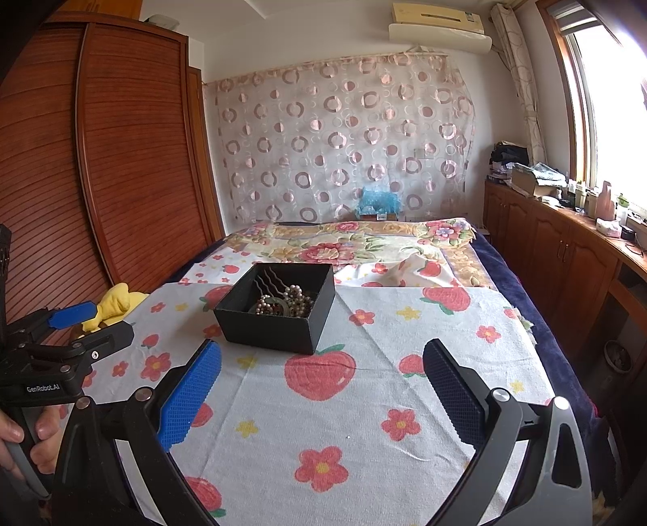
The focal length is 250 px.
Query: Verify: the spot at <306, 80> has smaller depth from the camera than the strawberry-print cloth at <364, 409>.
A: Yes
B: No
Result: B
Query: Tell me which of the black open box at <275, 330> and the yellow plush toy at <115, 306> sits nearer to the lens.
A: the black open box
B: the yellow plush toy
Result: A
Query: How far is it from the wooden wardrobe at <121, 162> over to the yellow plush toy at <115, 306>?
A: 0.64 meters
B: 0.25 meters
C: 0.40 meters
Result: A
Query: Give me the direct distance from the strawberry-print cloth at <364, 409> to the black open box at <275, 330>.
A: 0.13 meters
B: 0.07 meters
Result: A
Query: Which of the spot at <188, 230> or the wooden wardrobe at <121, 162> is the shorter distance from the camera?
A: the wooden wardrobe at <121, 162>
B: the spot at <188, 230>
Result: A
